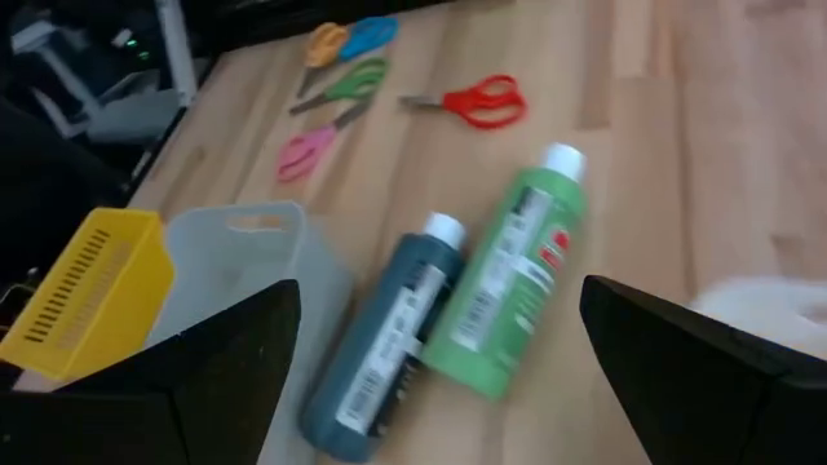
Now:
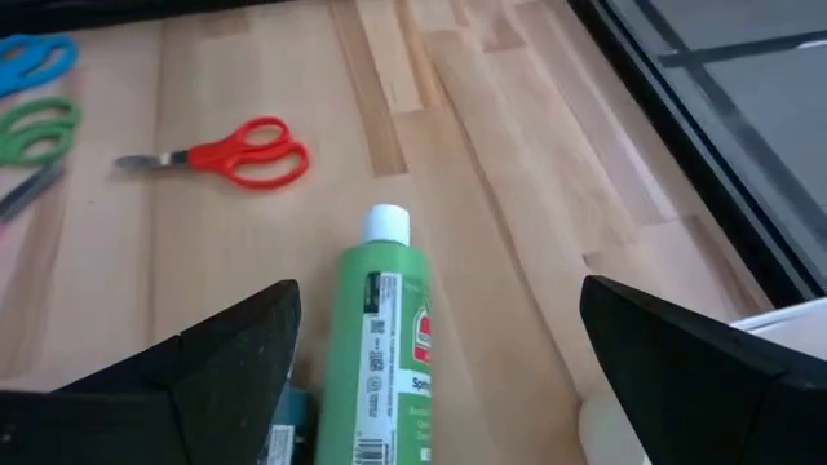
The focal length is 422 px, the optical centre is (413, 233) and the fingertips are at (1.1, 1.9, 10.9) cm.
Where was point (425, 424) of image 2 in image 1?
[530, 302]
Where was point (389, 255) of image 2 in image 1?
[549, 180]
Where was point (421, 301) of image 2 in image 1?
[562, 219]
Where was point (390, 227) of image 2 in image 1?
[561, 163]
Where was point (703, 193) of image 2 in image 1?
out of view
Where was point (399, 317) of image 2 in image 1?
[539, 224]
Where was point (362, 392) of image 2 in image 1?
[490, 260]
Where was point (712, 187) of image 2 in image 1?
out of view
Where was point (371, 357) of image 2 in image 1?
[504, 241]
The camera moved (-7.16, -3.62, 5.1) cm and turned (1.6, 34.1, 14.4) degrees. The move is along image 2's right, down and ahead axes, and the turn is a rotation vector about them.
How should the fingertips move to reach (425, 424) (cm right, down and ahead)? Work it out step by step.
Same point in image 1: (530, 302)
Lens distortion: small
Without the rotation = (530, 302) rotated by (-1.6, -34.1, -14.4) degrees = (289, 316)
Parallax in x = 289 - 425 = -136 px
Pixels from centre = 289 - 413 = -124 px
Depth = (focal length * move right - pixels from centre * move ahead) / parallax = (422 * (-7.16) - (-124) * 5.1) / (-136) = (-3021.52 - (-632.4)) / (-136) = -2389.12 / (-136) = 17.6 cm
Right of the camera = (x - centre x) * depth / focal length = (425 - 413) * 17.6 / 422 = 0.5 cm
Down from the camera = (y - centre y) * depth / focal length = (424 - 233) * 17.6 / 422 = 8.0 cm
Offset = (right, down, depth) - fingertips = (0.5, 8.0, 17.6) - (1.1, 1.9, 10.9) = (-0.6, 6.1, 6.7) cm
If I closed now, would that point be between the fingertips? no
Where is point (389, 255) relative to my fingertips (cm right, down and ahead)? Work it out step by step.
Same point in image 1: (549, 180)
Lens distortion: small
Without the rotation = (549, 180) rotated by (-1.6, -34.1, -14.4) degrees = (277, 192)
Parallax in x = 277 - 389 = -112 px
Pixels from centre = 277 - 413 = -136 px
Depth = (focal length * move right - pixels from centre * move ahead) / parallax = (422 * (-7.16) - (-136) * 5.1) / (-112) = (-3021.52 - (-693.6)) / (-112) = -2327.92 / (-112) = 20.8 cm
Right of the camera = (x - centre x) * depth / focal length = (389 - 413) * 20.8 / 422 = -1.2 cm
Down from the camera = (y - centre y) * depth / focal length = (255 - 233) * 20.8 / 422 = 1.1 cm
Offset = (right, down, depth) - fingertips = (-1.2, 1.1, 20.8) - (1.1, 1.9, 10.9) = (-2.3, -0.8, 9.9) cm
If I closed now, would that point be between the fingertips? no
